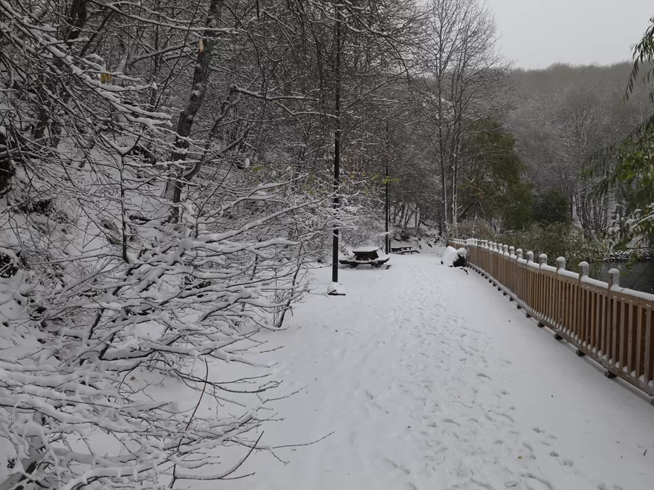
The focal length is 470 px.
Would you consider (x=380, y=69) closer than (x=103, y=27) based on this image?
No

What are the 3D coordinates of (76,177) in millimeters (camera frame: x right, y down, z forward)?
(-1791, -492, 3537)

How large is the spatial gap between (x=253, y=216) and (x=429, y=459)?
302cm

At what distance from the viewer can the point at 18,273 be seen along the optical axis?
4104 millimetres

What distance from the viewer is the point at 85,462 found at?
6.22 ft

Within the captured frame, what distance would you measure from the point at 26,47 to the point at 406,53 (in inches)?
216

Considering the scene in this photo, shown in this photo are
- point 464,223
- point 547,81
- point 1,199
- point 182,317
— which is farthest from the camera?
point 547,81

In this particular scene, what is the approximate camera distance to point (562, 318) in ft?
20.2

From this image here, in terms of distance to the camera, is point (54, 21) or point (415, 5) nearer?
point (54, 21)

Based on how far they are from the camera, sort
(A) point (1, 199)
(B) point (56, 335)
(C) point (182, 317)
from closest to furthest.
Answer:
(C) point (182, 317), (B) point (56, 335), (A) point (1, 199)

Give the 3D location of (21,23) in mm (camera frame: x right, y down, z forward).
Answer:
(-1351, -989, 2201)

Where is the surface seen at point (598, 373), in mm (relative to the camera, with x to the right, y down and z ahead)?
(2964, 1397, 4848)

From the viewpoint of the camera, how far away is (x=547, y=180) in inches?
1631

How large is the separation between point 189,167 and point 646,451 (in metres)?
4.11

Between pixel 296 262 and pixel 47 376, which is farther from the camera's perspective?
pixel 296 262

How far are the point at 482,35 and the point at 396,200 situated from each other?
1197 centimetres

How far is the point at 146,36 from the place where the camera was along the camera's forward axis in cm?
666

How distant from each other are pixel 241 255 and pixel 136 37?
10.0 feet

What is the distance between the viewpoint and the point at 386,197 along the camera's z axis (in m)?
25.5

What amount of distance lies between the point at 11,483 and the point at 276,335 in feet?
15.7

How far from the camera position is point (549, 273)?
22.4 ft

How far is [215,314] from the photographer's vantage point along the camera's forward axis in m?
2.34

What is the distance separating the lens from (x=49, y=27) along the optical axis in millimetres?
2369
